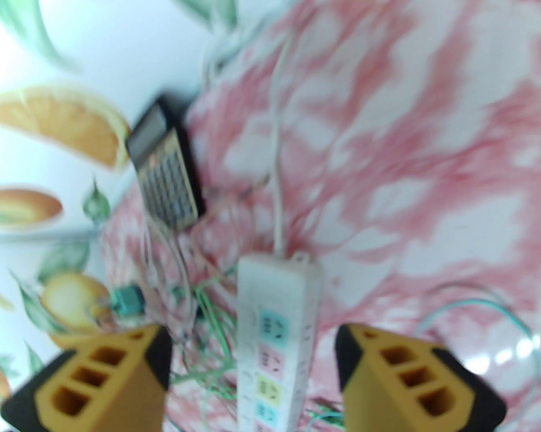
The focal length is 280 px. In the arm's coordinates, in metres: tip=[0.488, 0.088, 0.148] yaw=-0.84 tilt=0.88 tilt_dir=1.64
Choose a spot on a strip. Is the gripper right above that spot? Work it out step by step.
Strip: at (277, 337)
Where the gripper would land: (389, 269)
Error right in the image: about -0.090 m
Error up in the image: about -0.071 m
Image right, in the arm's axes = (cos(yaw), sin(yaw)) = (cos(-0.84), sin(-0.84)) = (0.667, -0.745)
Image up, in the arm's axes = (-sin(yaw), cos(yaw)) = (0.745, 0.667)
Move = error right * image right + error up * image up = -0.090 * (0.667, -0.745) + (-0.071) * (0.745, 0.667) = (-0.113, 0.020) m
Goal = tip + move = (0.488, 0.088) + (-0.113, 0.020) = (0.375, 0.108) m
Distance to move = sqrt((-0.113)^2 + 0.020^2) = 0.115 m
Lined up (within 0.02 m)? 0.115 >= 0.02, so no
